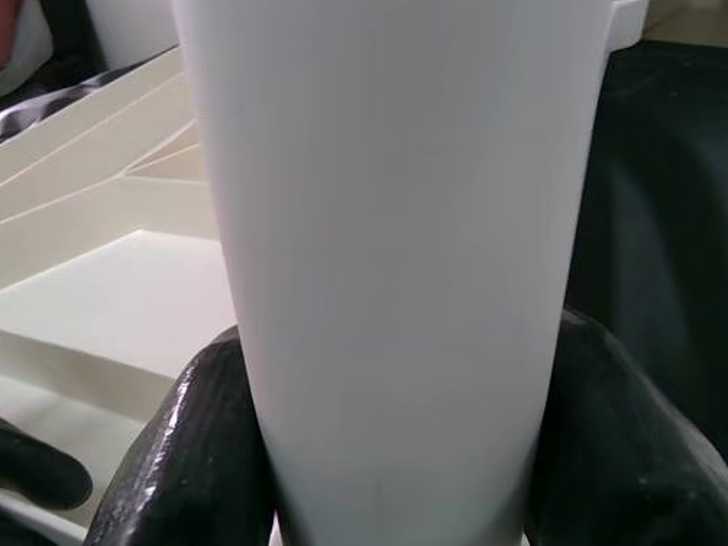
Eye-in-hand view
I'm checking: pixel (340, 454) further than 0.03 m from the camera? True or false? True.
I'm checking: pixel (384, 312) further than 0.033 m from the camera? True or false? True.
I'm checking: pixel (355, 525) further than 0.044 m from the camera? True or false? True.
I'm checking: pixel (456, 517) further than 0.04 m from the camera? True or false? True.
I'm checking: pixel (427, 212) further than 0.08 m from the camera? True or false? False.
